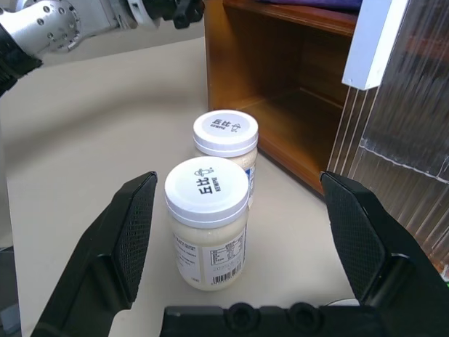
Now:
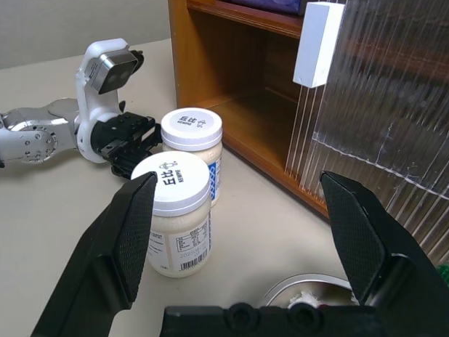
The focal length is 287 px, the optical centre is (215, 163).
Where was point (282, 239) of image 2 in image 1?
[321, 254]
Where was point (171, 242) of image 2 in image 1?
[205, 255]
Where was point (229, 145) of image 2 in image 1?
[264, 149]
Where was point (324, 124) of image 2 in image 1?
[374, 130]
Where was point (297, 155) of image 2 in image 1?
[340, 163]
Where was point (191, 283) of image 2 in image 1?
[223, 298]
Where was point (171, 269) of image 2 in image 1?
[202, 281]
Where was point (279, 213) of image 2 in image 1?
[317, 224]
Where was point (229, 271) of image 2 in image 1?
[264, 286]
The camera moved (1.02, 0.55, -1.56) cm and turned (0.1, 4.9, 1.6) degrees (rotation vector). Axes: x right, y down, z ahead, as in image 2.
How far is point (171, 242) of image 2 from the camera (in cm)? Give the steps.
Match in image 1: (205, 255)
Lens distortion: small
With the camera's turn undone = (205, 255) rotated by (-0.1, -4.9, -1.6) degrees = (183, 257)
Shift in y = 257 - 242 = 15 px
Pixels from centre = 257 - 163 = 94 px
Depth = (focal length * move down - pixels from centre * move ahead) / shift = (287 * 0.55 - 94 * (-1.56)) / 15 = (157.85 - (-146.64)) / 15 = 304.49 / 15 = 20.3 cm
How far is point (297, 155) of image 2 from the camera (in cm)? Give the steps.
Match in image 1: (340, 163)
Lens distortion: small
With the camera's turn undone = (340, 163) rotated by (-0.1, -4.9, -1.6) degrees = (312, 160)
Shift in x = 312 - 297 = 15 px
Pixels from centre = 312 - 215 = 97 px
Depth = (focal length * move right - pixels from centre * move ahead) / shift = (287 * 1.02 - 97 * (-1.56)) / 15 = (292.74 - (-151.32)) / 15 = 444.06 / 15 = 29.6 cm
